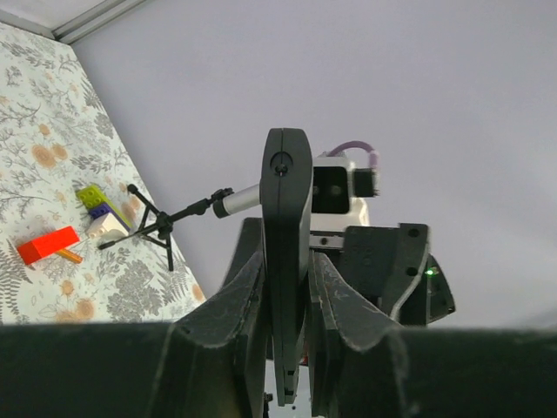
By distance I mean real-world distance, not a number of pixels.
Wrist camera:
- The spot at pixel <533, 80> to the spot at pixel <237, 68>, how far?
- That's roughly 60 cm.
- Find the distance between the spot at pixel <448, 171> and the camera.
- 78 cm from the camera.
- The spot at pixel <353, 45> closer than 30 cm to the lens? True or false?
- false
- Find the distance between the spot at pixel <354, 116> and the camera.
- I'd estimate 78 cm.
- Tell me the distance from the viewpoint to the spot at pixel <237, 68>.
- It's roughly 79 cm from the lens.
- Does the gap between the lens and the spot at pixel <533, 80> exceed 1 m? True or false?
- false
